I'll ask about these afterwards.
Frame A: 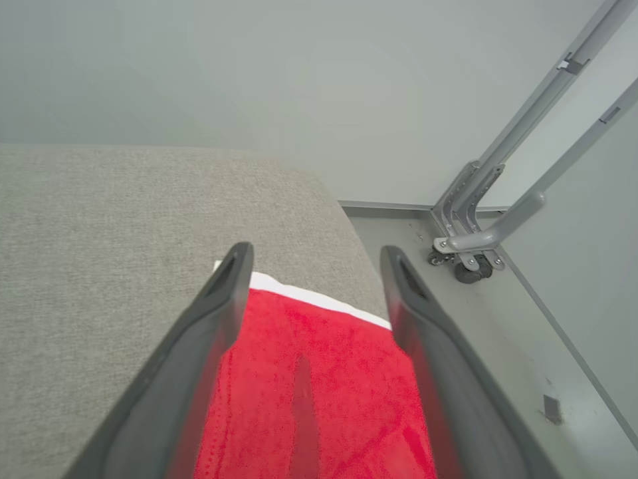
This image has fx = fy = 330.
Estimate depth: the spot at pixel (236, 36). 0.470 meters
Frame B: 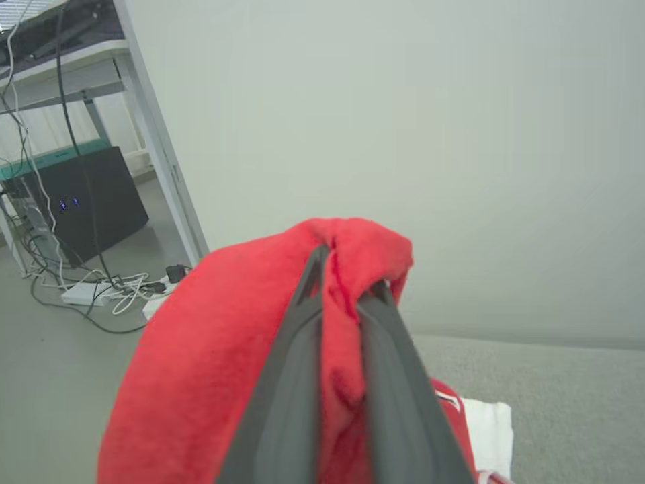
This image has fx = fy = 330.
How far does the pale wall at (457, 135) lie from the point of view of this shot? 0.490 meters
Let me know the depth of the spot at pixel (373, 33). 0.470 meters
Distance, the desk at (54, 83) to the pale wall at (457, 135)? 0.989 meters
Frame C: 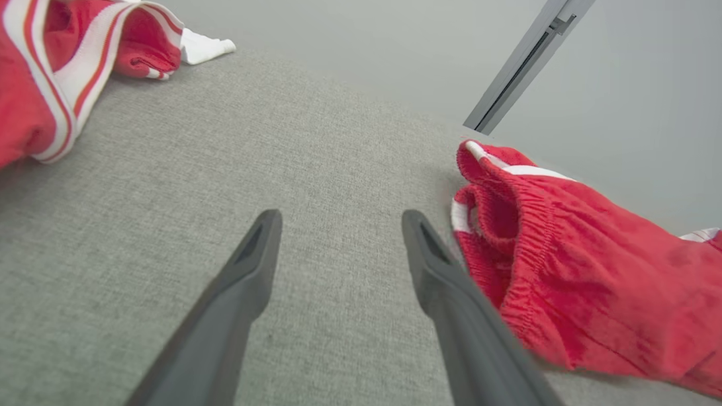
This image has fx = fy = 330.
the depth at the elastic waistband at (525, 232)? 0.167 meters
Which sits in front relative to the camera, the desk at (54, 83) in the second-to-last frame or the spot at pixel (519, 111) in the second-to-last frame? the spot at pixel (519, 111) in the second-to-last frame
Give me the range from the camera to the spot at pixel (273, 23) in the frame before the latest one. 0.514 meters
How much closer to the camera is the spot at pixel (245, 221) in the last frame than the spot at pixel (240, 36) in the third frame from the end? 0.309 meters
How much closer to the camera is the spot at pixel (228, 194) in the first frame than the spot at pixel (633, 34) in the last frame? 0.266 meters
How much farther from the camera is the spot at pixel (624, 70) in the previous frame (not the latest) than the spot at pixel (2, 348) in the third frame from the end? 0.224 meters
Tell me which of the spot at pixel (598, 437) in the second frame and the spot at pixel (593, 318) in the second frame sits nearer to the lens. the spot at pixel (598, 437) in the second frame
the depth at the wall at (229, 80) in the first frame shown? 0.516 meters
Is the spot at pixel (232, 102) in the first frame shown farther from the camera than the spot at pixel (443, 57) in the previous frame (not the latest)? yes
